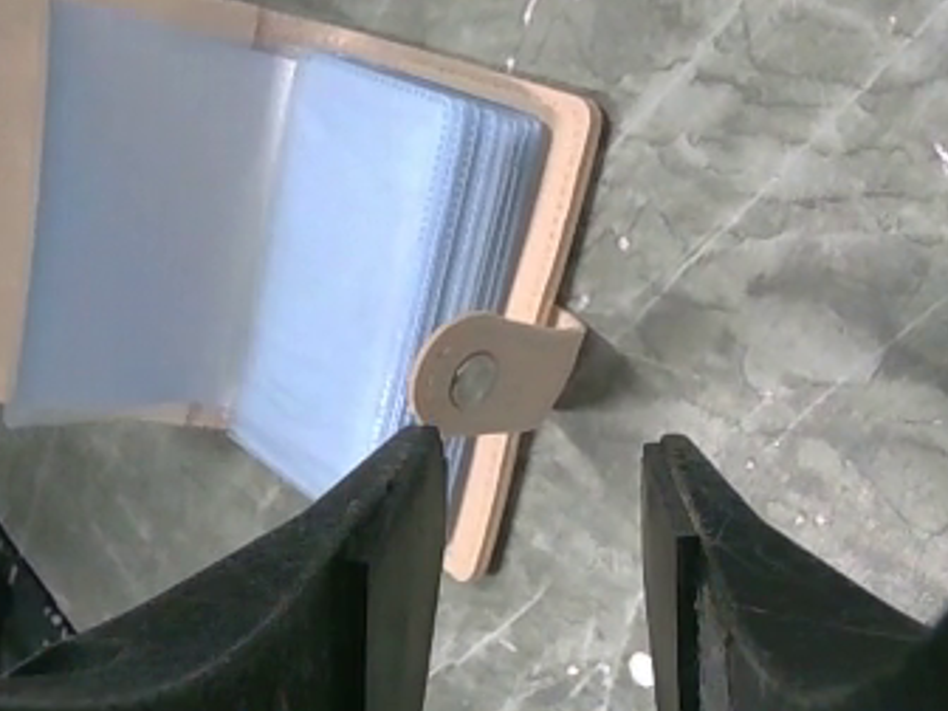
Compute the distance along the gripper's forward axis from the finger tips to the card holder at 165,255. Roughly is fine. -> 9 cm
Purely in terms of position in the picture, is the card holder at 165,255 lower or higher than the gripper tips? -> higher
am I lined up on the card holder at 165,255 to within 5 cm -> no
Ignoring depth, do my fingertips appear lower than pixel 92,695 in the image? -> no
